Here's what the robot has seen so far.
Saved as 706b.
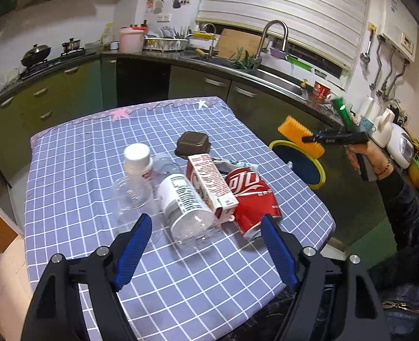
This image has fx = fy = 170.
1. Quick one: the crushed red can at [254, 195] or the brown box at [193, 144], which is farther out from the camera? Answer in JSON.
{"value": "brown box"}
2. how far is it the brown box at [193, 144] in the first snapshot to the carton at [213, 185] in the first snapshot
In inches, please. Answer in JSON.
{"value_in": 4.7}
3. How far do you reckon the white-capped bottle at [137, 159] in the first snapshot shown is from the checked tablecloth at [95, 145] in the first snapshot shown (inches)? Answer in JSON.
{"value_in": 8.0}
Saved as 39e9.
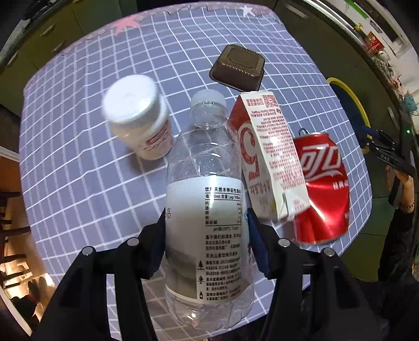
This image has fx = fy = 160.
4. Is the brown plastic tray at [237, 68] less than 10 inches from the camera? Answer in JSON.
{"value": true}
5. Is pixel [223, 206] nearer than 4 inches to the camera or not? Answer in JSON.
{"value": true}
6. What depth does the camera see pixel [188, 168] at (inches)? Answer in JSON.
{"value_in": 3.7}
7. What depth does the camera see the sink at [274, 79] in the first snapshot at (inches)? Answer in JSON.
{"value_in": 39.1}
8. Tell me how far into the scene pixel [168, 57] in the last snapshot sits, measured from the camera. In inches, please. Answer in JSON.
{"value_in": 7.2}
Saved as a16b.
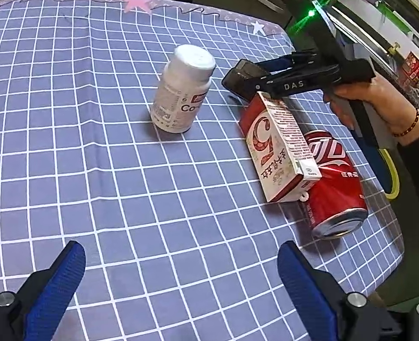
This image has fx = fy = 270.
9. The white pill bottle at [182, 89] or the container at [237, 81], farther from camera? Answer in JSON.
{"value": "container"}
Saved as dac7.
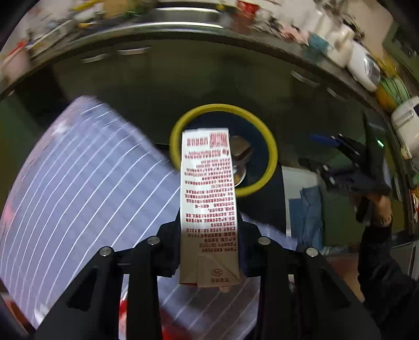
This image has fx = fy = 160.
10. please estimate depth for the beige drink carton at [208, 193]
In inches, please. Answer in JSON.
{"value_in": 3.7}
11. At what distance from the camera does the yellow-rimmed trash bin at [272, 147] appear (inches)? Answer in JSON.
{"value_in": 13.8}
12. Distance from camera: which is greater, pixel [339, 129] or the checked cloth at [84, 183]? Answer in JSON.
{"value": "pixel [339, 129]"}
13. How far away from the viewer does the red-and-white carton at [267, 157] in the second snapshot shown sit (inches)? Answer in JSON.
{"value_in": 4.7}
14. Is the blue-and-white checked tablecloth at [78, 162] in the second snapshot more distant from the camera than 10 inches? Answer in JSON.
{"value": false}
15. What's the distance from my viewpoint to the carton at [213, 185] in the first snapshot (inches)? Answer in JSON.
{"value_in": 10.1}
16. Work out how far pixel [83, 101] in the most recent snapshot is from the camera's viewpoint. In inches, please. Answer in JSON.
{"value_in": 10.1}
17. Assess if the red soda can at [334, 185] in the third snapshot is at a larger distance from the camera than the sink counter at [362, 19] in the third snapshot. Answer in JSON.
{"value": false}
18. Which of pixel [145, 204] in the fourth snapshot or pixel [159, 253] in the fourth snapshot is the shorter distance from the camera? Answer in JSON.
{"value": "pixel [159, 253] in the fourth snapshot"}
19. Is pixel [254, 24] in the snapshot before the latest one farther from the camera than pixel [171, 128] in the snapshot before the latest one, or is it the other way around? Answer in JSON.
{"value": "pixel [254, 24] in the snapshot before the latest one"}
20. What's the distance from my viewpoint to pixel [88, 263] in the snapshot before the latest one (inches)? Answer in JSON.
{"value_in": 6.7}
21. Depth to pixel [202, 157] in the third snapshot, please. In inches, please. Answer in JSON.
{"value_in": 10.5}
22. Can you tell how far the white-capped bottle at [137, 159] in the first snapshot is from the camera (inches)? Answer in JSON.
{"value_in": 8.6}
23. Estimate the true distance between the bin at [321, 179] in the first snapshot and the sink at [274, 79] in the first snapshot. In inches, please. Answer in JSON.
{"value_in": 32.5}
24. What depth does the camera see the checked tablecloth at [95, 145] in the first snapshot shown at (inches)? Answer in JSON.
{"value_in": 13.0}
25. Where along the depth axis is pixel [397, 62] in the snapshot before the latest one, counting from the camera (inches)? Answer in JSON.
{"value_in": 37.0}
